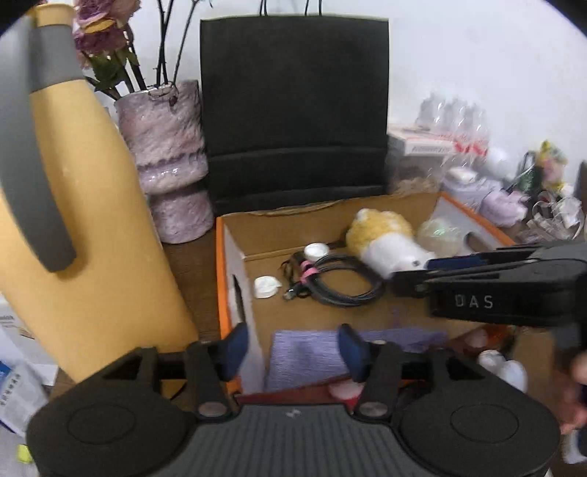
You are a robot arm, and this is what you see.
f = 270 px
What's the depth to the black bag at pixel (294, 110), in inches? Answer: I'd estimate 12.3 in.
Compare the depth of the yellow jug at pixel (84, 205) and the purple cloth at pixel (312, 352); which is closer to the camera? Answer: Pretty sure it's the yellow jug.
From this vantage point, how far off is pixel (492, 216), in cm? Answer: Pixel (492, 216) sits about 41.2 cm away.
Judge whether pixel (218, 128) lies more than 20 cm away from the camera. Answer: yes
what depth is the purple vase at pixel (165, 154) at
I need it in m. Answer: Its depth is about 0.301 m.
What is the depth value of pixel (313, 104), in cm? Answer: Maybe 31.1 cm.
